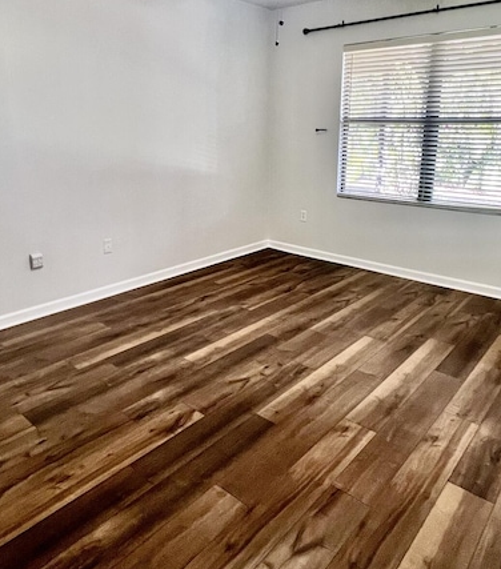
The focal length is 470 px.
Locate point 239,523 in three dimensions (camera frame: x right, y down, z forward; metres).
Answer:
(-0.04, 0.81, 1.57)

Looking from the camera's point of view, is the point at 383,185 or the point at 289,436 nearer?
the point at 289,436

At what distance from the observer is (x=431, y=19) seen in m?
3.75

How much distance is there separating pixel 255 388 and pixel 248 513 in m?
0.85

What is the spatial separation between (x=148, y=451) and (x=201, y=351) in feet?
3.14

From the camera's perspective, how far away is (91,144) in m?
3.46

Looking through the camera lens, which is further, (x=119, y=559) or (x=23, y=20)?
(x=23, y=20)

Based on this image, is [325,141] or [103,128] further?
[325,141]

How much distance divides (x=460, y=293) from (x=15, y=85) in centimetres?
357

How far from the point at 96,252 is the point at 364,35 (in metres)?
2.91

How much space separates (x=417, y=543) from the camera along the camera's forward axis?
1.50 metres

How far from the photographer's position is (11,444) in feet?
6.49

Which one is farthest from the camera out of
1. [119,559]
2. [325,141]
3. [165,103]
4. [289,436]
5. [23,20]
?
[325,141]

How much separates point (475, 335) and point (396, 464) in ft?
5.04

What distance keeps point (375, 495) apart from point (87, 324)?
2.26m

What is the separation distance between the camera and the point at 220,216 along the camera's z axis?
183 inches

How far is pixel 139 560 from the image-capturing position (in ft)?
4.69

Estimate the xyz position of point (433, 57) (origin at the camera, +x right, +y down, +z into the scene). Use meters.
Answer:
(1.45, -1.78, 3.80)

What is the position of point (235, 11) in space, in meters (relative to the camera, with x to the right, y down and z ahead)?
(-0.14, -2.43, 4.31)

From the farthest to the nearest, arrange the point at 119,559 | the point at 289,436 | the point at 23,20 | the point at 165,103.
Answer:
1. the point at 165,103
2. the point at 23,20
3. the point at 289,436
4. the point at 119,559

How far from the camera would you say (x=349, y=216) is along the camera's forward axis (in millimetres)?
4544

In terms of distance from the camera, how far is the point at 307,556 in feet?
4.76

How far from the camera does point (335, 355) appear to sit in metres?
2.79
